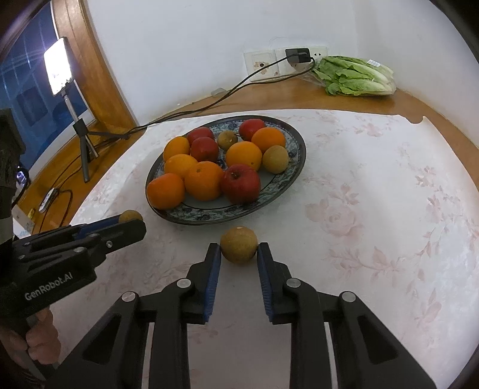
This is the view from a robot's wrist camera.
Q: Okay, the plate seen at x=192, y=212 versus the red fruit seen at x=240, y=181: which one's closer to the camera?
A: red fruit
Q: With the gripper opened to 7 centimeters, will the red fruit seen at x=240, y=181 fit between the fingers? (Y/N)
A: Y
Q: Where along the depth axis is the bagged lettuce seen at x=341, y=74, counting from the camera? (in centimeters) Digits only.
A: 27.6
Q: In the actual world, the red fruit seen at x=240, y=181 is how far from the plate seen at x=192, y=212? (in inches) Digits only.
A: 2.2
